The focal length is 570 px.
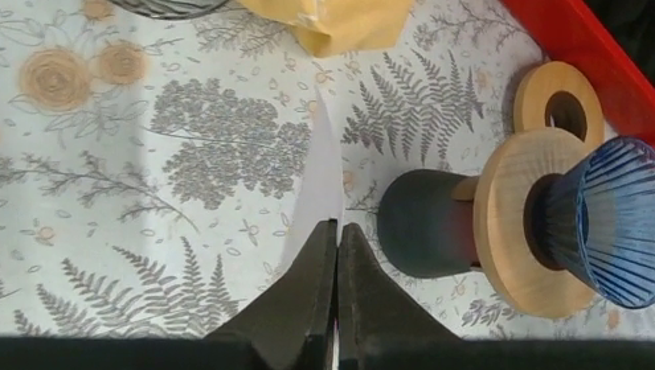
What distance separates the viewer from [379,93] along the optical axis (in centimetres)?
46.7

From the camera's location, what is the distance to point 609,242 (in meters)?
0.352

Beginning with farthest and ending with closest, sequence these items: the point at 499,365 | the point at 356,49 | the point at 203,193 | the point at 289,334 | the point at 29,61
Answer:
the point at 356,49, the point at 203,193, the point at 29,61, the point at 289,334, the point at 499,365

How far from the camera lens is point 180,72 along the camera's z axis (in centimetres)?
38.7

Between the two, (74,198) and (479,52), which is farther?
(479,52)

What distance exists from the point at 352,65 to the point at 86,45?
197 millimetres

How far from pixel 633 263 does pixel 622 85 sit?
270 mm

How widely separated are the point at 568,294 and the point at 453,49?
0.821 feet

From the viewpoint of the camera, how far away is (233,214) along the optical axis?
400mm

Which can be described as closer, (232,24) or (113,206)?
(113,206)

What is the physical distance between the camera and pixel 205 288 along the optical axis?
1.273 feet

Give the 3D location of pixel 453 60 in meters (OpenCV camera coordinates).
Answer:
(0.114, -0.113, 0.508)

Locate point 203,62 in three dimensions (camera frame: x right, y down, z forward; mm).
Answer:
(-86, -85, 395)

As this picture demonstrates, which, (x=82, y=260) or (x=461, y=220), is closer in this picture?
(x=82, y=260)

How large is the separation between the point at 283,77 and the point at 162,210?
13.2 centimetres

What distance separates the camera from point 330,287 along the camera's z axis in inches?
3.99

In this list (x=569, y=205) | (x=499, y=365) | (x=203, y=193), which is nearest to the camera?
(x=499, y=365)

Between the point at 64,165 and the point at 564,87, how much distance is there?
1.455 ft

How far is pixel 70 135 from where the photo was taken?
1.156 feet

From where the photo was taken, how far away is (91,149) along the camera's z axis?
35.8 centimetres

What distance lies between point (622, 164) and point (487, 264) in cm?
10.1

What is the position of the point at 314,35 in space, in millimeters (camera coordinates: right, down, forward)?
(-9, -107, 404)

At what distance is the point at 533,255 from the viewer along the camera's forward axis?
0.339 meters
